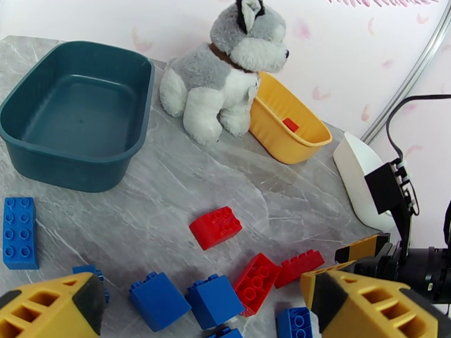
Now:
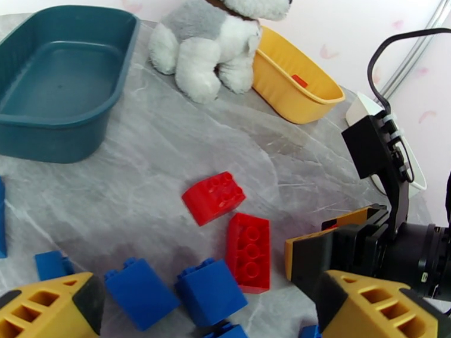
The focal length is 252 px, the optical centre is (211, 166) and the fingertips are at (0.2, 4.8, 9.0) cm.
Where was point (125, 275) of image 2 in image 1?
[148, 285]
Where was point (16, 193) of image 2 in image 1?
[47, 214]
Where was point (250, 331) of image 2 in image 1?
[245, 335]
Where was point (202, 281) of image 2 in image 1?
[209, 291]
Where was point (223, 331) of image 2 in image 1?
[223, 333]
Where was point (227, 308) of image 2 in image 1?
[229, 311]
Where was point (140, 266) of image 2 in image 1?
[160, 279]
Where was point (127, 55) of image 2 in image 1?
[147, 101]
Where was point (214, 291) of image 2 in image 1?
[218, 299]
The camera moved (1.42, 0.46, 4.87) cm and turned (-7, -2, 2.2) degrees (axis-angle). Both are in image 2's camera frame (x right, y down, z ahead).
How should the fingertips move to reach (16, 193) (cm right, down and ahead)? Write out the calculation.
In image 1: (47, 214)
Lens distortion: too large to triangulate
Estimated depth ≈ 16.0 cm
Right of the camera ≈ -16.4 cm
Down from the camera ≈ 2.3 cm
From the fingertips = (right, down, depth) − fingertips = (-16.4, 2.3, 16.0) − (0.2, 4.8, 9.0) = (-16.6, -2.5, 7.0) cm
Between the fingers? no
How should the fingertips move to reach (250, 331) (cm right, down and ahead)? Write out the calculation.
In image 1: (245, 335)
Lens distortion: too large to triangulate
Estimated depth ≈ 16.7 cm
Right of the camera ≈ 3.2 cm
Down from the camera ≈ 13.4 cm
From the fingertips = (right, down, depth) − fingertips = (3.2, 13.4, 16.7) − (0.2, 4.8, 9.0) = (3.0, 8.6, 7.7) cm
Between the fingers? no
